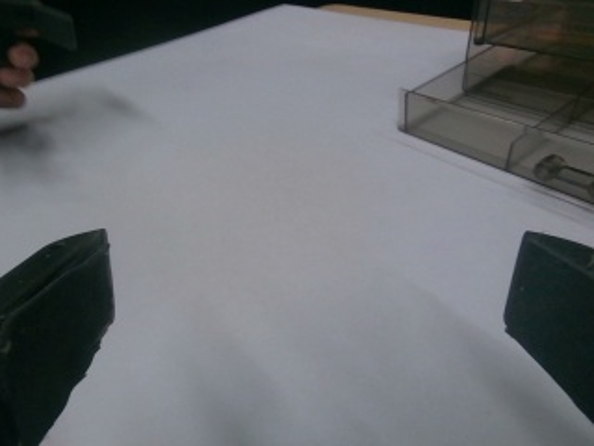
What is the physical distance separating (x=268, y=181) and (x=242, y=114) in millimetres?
111

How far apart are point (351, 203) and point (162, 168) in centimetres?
14.3

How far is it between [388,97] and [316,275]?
202mm

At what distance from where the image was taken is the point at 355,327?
0.168 m

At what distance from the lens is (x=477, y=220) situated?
21.0 cm

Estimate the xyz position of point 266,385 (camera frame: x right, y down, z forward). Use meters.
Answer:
(-0.012, 0.061, 0.151)

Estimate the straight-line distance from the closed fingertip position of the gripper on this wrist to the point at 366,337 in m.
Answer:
0.070

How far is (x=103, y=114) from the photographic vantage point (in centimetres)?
38.1

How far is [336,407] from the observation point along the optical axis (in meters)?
0.142

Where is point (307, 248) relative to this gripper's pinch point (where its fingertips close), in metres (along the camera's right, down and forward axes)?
(0.005, 0.006, 0.094)

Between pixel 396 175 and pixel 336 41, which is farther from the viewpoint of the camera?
pixel 336 41

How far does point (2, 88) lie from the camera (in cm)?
32.8

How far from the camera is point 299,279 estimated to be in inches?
7.51

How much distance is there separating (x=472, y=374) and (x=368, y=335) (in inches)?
1.52

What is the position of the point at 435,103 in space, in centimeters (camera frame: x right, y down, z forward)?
(8.4, -7.3, 25.3)

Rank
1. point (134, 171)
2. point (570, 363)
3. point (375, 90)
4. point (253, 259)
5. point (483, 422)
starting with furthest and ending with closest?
point (375, 90)
point (134, 171)
point (253, 259)
point (483, 422)
point (570, 363)

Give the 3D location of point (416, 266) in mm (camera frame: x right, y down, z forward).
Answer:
(55, 20, 190)

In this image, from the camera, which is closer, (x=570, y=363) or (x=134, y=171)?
(x=570, y=363)

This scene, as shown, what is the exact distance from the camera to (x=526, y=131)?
21.6cm

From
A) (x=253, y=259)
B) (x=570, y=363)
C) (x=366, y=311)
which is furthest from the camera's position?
(x=253, y=259)

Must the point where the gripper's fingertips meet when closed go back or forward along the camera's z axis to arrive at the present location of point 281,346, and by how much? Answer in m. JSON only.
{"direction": "forward", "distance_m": 0.051}

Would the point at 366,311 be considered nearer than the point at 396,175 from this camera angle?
Yes

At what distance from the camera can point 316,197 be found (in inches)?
9.42

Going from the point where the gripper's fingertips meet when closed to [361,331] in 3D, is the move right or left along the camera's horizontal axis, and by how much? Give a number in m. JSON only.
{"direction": "right", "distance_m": 0.025}

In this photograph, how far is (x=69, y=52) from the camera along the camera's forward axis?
20.72 inches

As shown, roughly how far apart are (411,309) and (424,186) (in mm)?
90

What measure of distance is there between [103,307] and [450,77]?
28.4cm
